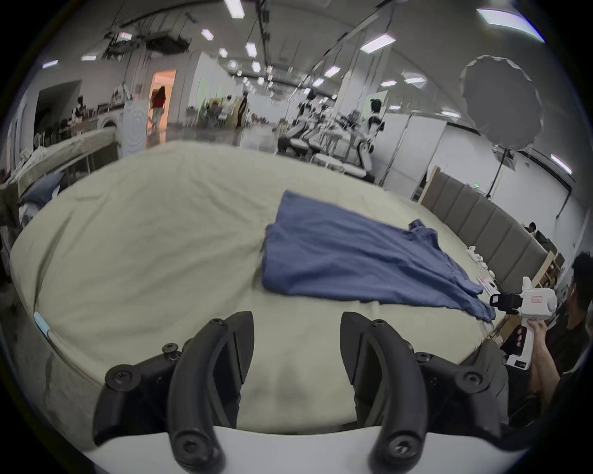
1. How much distance separates the camera from the spot at pixel (249, 214)? Use a full sentence.
Along the camera's viewing axis, the spot at pixel (249, 214) is 36.0 cm out.
2. How much distance separates the camera from the spot at pixel (426, 341)? Use a full sentence.
Along the camera's viewing axis, the spot at pixel (426, 341) is 20.2 cm out.
3. How much distance separates the camera from the spot at pixel (388, 248)? Use a full sentence.
Along the camera's viewing axis, the spot at pixel (388, 248) is 38.9 cm out.
4. How much distance separates the camera from the spot at pixel (394, 294)? Use a full sentence.
Along the camera's viewing axis, the spot at pixel (394, 294) is 27.3 cm out.
5. How much distance separates the camera from the spot at pixel (425, 333)? Use a full sentence.
Along the camera's viewing axis, the spot at pixel (425, 333) is 21.5 cm out.
6. How much distance separates the camera from the spot at pixel (210, 239)? Use a full sentence.
Along the camera's viewing axis, the spot at pixel (210, 239) is 26.7 cm out.
7. Find the distance between the spot at pixel (285, 192) and the spot at pixel (426, 341). Use a full sentence.
The distance separating the spot at pixel (285, 192) and the spot at pixel (426, 341) is roughly 48.6 cm.
8. please estimate depth for the spot at pixel (285, 192)
Use a full sentence.
The distance from the camera to the spot at pixel (285, 192) is 49.3 cm.
